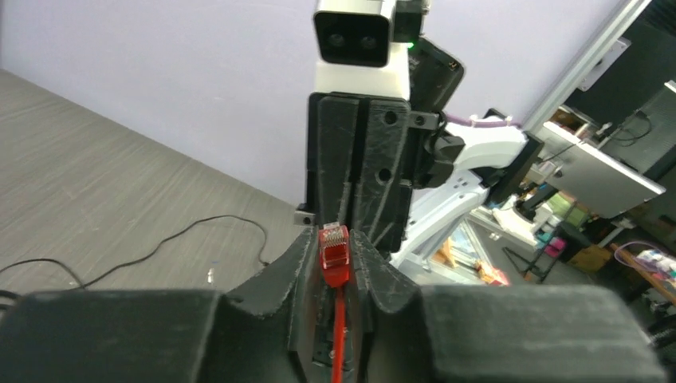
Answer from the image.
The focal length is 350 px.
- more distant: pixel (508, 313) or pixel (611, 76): pixel (611, 76)
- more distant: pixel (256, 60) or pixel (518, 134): pixel (256, 60)
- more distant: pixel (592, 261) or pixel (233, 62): pixel (592, 261)
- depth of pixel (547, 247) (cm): 394.5
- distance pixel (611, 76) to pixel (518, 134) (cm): 50.7
